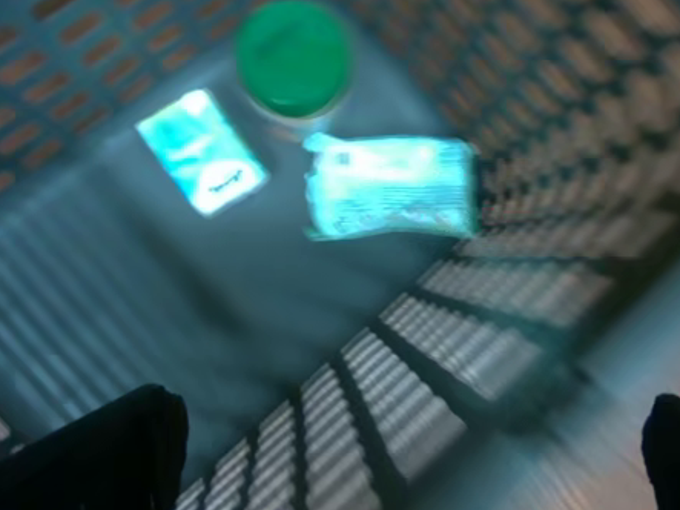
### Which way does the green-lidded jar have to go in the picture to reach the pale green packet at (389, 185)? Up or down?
down

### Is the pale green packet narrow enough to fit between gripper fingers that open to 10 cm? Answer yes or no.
yes

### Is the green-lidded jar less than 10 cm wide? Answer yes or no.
yes

